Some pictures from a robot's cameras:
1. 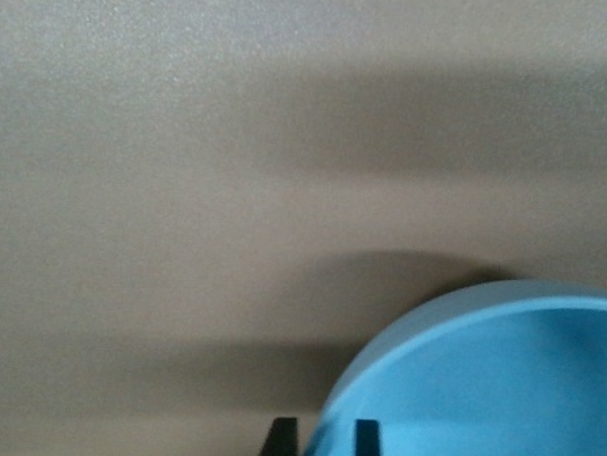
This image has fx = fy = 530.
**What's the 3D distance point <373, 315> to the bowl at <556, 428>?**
7.5 cm

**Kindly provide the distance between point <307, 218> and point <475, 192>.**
5.6 cm

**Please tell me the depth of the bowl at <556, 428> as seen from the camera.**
16.9 cm

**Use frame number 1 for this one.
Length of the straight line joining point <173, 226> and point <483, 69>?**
11.1 cm

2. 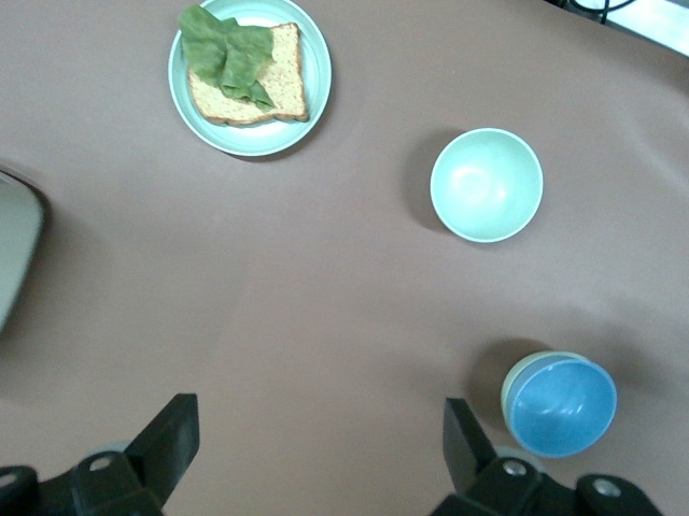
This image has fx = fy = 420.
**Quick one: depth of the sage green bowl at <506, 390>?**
53.1 cm

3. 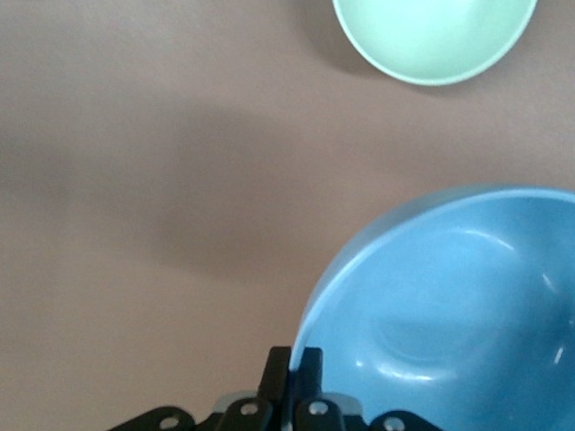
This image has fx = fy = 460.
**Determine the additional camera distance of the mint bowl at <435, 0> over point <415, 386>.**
13.1 cm

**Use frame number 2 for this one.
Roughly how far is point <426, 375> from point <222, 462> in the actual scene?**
31.2 cm

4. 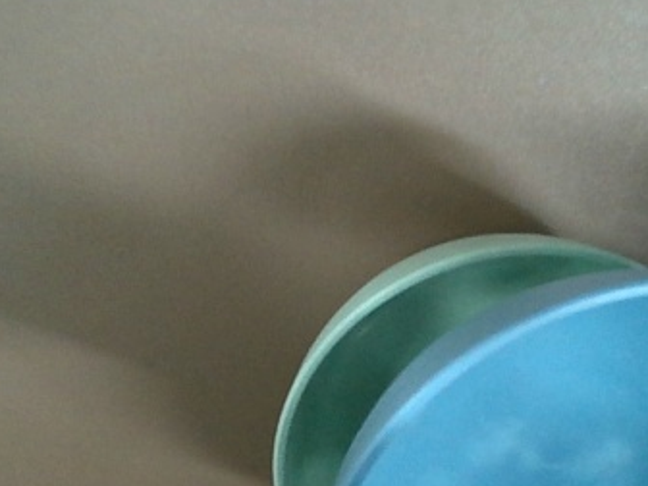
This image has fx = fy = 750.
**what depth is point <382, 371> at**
21.3 cm

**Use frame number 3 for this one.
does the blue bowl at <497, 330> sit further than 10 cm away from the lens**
Yes

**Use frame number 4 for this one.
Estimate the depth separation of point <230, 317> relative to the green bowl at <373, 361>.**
3.3 cm

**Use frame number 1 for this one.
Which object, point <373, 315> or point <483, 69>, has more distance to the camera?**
Point <373, 315>

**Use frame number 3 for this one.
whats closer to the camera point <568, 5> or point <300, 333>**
Point <300, 333>

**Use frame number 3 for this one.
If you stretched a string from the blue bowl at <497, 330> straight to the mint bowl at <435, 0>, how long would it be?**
24.8 cm

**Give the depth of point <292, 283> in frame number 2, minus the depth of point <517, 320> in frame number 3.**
37.8 cm

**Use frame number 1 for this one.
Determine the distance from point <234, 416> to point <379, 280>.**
7.8 cm

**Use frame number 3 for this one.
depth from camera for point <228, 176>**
38.1 cm

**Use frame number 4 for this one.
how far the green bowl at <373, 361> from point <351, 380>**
0.8 cm

